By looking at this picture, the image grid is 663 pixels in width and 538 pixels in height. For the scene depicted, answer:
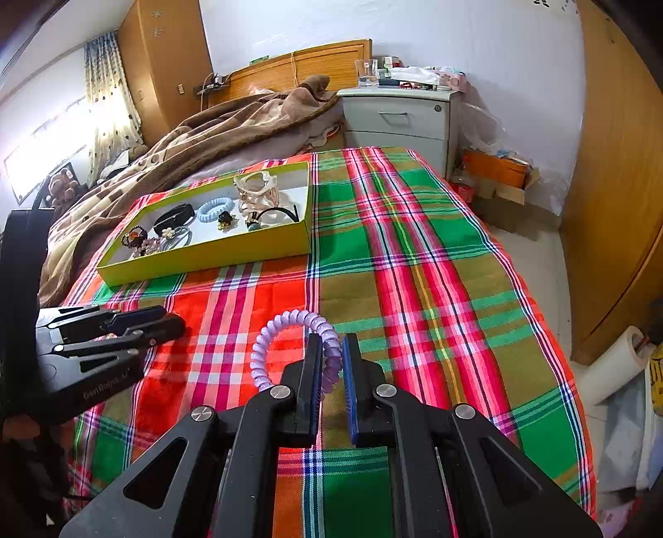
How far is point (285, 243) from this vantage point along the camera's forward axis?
0.696 ft

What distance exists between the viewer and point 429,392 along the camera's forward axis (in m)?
0.13

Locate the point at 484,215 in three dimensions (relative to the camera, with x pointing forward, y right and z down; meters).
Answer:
(0.980, 0.699, -0.282)

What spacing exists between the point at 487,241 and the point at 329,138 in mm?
837

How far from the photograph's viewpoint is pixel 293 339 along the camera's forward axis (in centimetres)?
16.5

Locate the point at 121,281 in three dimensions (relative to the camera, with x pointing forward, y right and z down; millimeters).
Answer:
(232, -252, 4)

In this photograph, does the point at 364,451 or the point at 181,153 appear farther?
the point at 181,153

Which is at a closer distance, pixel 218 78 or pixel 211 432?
pixel 211 432

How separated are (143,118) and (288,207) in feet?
8.20

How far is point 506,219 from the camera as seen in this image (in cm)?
93.0

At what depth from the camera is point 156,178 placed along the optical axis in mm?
519

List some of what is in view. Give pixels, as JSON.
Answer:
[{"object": "springy lilac coil tie", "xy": [286, 348]}]

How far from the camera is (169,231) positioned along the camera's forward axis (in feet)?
0.88

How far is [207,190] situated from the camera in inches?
12.50

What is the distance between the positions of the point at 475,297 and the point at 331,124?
3.089ft

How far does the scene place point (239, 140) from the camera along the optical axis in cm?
62.0

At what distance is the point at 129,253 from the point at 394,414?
383 millimetres

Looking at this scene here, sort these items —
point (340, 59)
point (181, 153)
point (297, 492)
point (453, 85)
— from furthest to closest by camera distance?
point (340, 59), point (453, 85), point (181, 153), point (297, 492)
